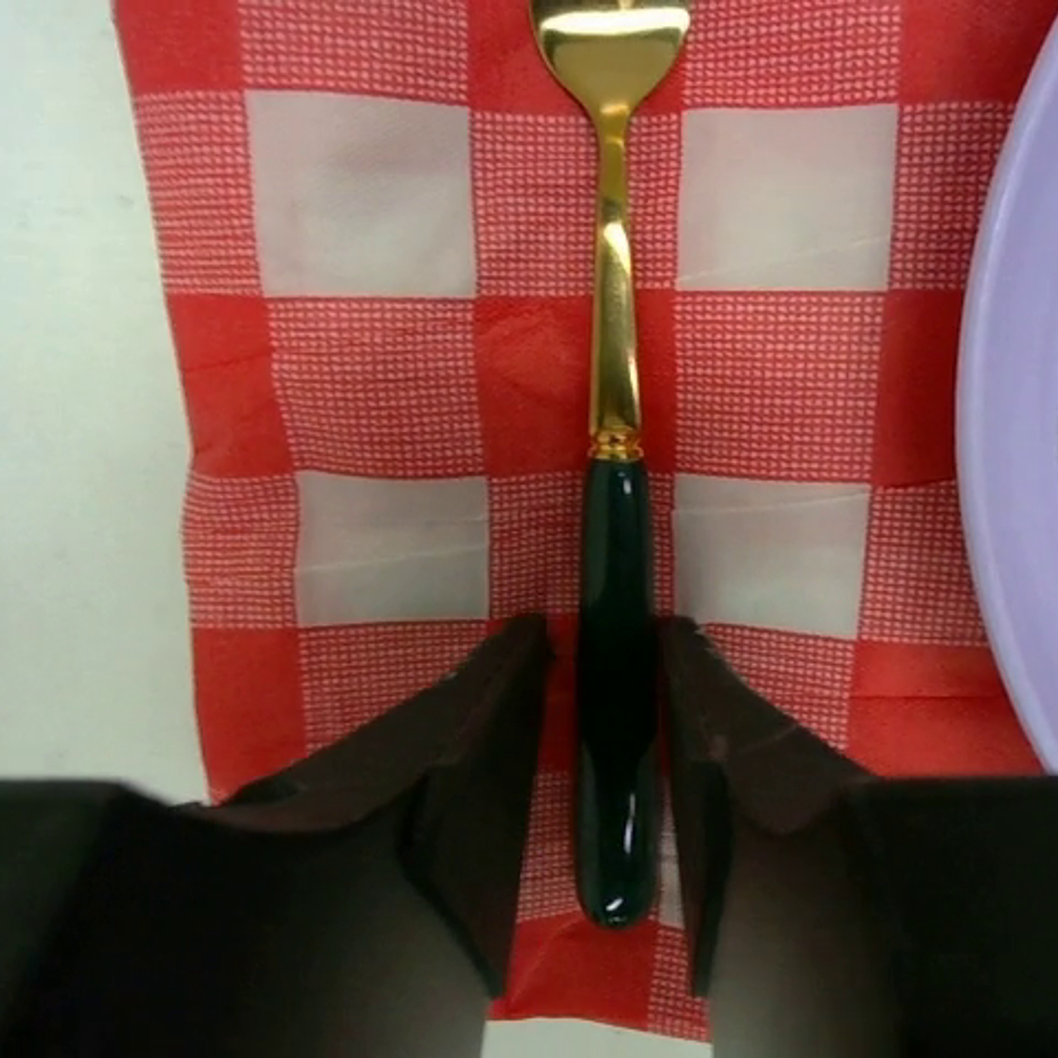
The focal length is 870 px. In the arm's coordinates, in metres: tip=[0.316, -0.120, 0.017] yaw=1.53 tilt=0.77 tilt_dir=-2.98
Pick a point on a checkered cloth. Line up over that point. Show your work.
Checkered cloth: at (371, 166)
Going straight down, the gripper lands at: (615, 635)
Offset right in the picture ≈ -0.029 m
Offset up in the picture ≈ 0.073 m
Picture right, in the arm's axes = (cos(yaw), sin(yaw)) = (cos(1.53), sin(1.53)) = (0.041, 0.999)
Picture up, in the arm's axes = (-sin(yaw), cos(yaw)) = (-0.999, 0.041)
Move = offset right · picture right + offset up · picture up = -0.029 · (0.041, 0.999) + 0.073 · (-0.999, 0.041) = (-0.074, -0.026) m
Target = tip + move = (0.316, -0.120) + (-0.074, -0.026) = (0.242, -0.146) m
Distance to move = √((-0.074)² + (-0.026)²) = 0.078 m
Lined up before the move (within 0.02 m)? 0.078 ≥ 0.02, so no
